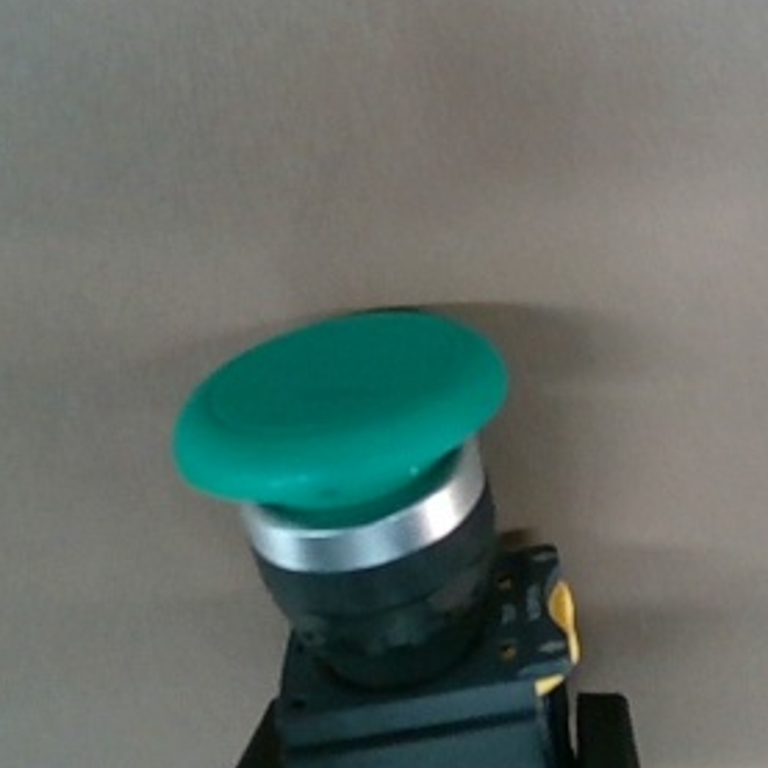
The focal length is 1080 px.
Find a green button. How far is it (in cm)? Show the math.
Position in the image: (325, 422)
Opposite edges: (179, 468), (506, 374)
Size in pixels = √((506 − 179)² + (468 − 374)²) = 340 px
Physical size ≈ 3.8 cm
Depth = focal length × physical size ÷ size in pixels = 1080 × 3.8 ÷ 340 = 12.1 cm
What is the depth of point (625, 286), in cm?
13.9
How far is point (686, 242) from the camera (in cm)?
13.7
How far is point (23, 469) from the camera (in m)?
0.15
